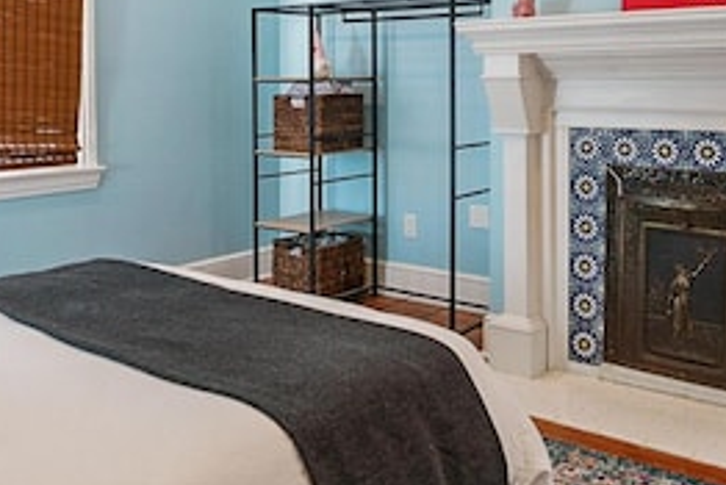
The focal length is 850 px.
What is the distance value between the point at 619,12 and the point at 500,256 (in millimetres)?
1101

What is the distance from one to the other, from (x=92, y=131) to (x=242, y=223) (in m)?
1.06

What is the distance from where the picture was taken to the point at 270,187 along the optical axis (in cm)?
493

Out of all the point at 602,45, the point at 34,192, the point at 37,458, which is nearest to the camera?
the point at 37,458

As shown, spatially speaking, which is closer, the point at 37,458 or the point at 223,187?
the point at 37,458

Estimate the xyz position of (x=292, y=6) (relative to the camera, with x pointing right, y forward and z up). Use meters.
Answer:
(-0.38, 4.43, 1.26)

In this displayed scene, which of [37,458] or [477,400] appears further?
[477,400]

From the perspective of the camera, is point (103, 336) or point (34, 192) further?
point (34, 192)

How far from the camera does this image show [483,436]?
2023mm

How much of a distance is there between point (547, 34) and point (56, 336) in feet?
6.39

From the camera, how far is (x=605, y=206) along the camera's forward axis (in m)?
3.26

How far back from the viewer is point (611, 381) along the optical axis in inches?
132

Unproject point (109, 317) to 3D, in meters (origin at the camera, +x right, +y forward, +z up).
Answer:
(-0.65, 2.27, -0.18)

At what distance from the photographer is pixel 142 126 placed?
4.18m

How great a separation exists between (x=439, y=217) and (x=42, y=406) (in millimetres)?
2838

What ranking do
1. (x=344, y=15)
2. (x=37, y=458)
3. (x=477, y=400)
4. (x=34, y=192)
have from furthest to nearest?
(x=344, y=15) → (x=34, y=192) → (x=477, y=400) → (x=37, y=458)

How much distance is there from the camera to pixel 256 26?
14.8 ft

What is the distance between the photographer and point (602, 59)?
3.08 metres

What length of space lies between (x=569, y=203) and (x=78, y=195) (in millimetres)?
2207

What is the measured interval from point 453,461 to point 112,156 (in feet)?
8.84

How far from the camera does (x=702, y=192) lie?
3.01 metres

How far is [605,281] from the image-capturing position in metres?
3.31

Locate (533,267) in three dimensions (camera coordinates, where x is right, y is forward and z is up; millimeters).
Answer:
(674, 3401, -86)
